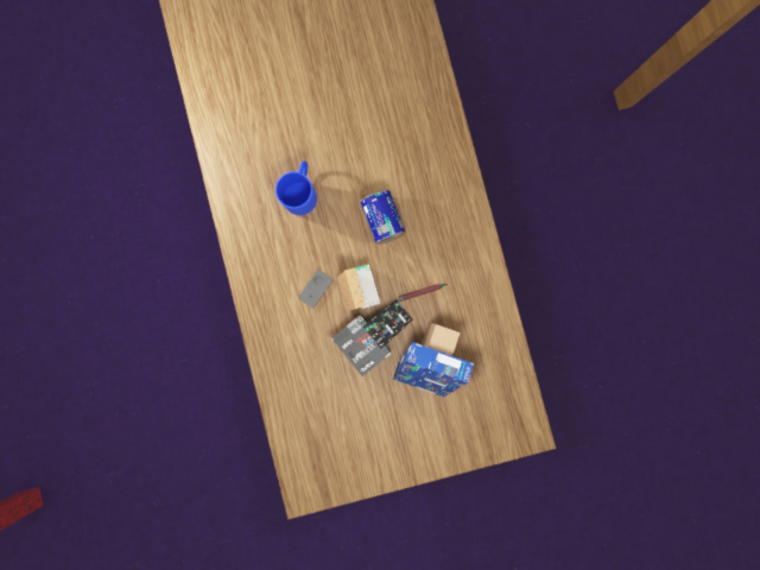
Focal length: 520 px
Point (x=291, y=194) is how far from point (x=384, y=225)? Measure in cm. 25 centimetres
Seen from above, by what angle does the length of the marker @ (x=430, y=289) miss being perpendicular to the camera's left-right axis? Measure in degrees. 73 degrees
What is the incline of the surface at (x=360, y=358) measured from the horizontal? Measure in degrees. 0 degrees
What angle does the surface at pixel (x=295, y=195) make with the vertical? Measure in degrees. 90 degrees
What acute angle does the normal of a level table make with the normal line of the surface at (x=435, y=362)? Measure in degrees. 17 degrees
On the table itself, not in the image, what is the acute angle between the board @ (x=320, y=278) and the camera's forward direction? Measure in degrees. 35 degrees
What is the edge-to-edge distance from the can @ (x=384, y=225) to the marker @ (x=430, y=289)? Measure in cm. 13 centimetres
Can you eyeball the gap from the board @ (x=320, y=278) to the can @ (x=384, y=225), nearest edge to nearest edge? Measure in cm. 13 centimetres
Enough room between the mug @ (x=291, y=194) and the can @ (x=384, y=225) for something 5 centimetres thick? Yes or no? Yes
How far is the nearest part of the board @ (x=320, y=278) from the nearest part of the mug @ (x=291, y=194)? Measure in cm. 13 centimetres
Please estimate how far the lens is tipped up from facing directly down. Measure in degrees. 3 degrees
